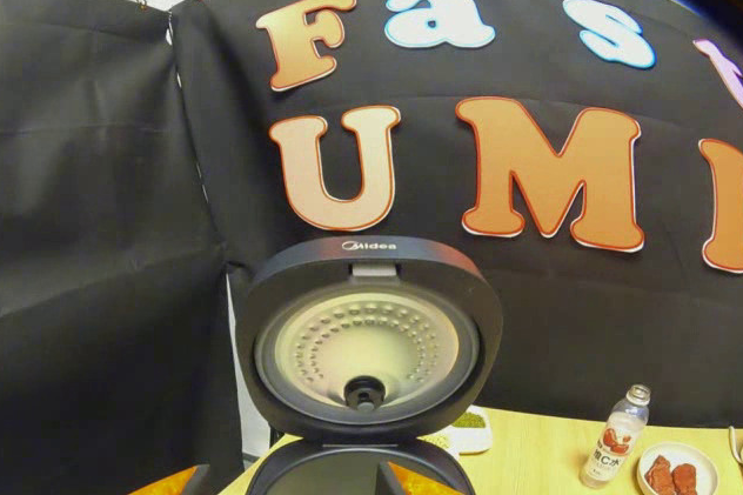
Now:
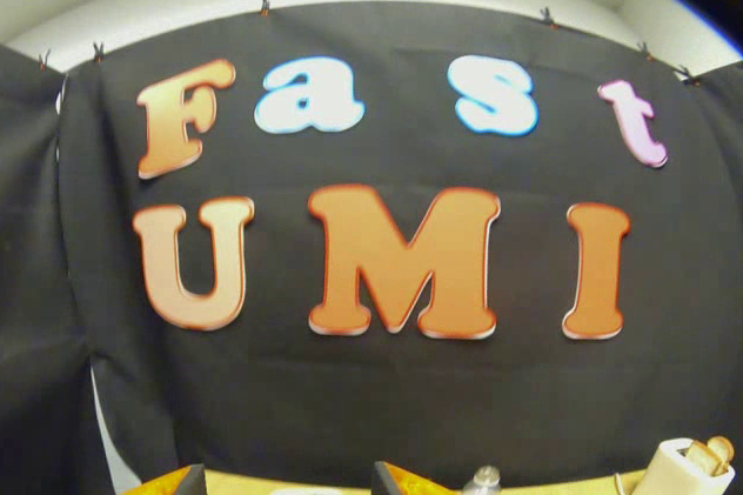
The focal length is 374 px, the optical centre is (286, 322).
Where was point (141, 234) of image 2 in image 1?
[279, 143]
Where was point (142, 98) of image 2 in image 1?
[262, 22]
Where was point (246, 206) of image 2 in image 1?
[391, 112]
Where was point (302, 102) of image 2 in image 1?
[431, 23]
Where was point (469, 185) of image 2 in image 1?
[607, 106]
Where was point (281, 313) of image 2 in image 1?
[432, 214]
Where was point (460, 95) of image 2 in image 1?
[581, 27]
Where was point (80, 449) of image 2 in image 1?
[211, 362]
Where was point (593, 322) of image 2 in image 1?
[728, 255]
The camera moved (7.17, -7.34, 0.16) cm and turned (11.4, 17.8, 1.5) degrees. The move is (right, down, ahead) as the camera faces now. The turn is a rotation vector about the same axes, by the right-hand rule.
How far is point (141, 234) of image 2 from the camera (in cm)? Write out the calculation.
Match in image 1: (279, 143)
Lens distortion: too large to triangulate
Estimated depth ~ 86.0 cm
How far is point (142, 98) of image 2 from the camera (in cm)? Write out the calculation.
Match in image 1: (262, 22)
Lens distortion: too large to triangulate
Estimated depth ~ 80.9 cm
